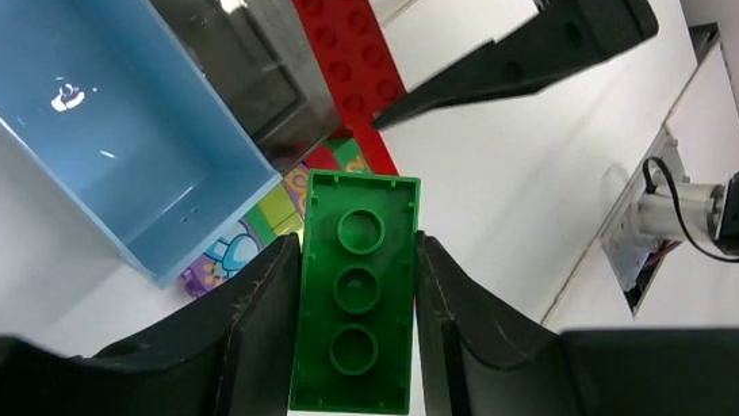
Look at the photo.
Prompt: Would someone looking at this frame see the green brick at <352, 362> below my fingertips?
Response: Yes.

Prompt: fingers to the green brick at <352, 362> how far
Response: Something like 0.031 metres.

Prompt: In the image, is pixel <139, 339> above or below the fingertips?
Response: Pixel <139, 339> appears below the fingertips in the image.

